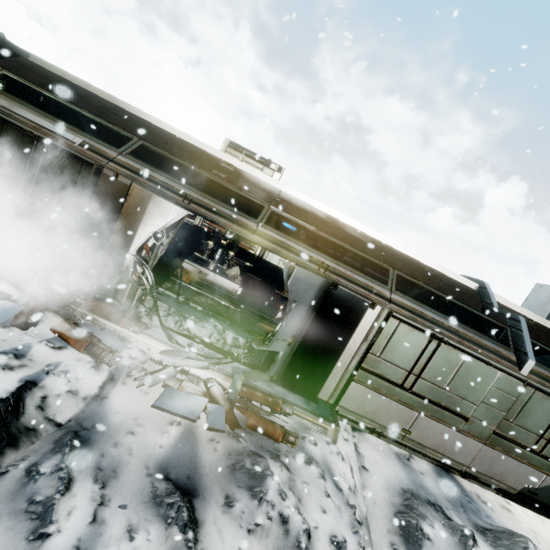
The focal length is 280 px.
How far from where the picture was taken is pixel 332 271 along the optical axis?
649 cm

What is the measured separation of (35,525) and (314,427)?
456 centimetres

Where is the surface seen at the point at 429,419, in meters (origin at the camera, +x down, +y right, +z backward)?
(3.46, 3.69, -6.57)

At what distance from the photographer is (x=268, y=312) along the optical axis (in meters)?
12.6

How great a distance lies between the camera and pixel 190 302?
9422 mm

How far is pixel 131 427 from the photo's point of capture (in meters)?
4.13

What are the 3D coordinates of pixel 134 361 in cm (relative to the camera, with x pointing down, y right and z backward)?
(166, -270, -529)

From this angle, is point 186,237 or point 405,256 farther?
point 186,237

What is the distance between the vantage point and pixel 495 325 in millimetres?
11867

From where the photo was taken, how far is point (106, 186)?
611 centimetres

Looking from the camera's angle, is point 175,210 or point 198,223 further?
point 198,223

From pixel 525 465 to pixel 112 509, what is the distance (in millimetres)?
8953

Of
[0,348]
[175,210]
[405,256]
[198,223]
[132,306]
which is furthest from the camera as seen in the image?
[198,223]

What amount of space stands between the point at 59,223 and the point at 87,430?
4517 mm

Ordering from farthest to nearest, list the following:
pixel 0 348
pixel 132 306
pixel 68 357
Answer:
1. pixel 132 306
2. pixel 68 357
3. pixel 0 348

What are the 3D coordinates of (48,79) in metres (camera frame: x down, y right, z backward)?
(-5.62, -6.51, -7.90)

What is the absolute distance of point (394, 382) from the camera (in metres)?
6.44

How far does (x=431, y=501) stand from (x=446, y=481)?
1.33 m

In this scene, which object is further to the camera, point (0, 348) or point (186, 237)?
point (186, 237)

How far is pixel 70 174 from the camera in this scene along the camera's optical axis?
5855 millimetres

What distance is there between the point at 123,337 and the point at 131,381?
1161 millimetres

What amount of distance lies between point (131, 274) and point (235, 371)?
307 cm

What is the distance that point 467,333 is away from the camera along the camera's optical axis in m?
6.78
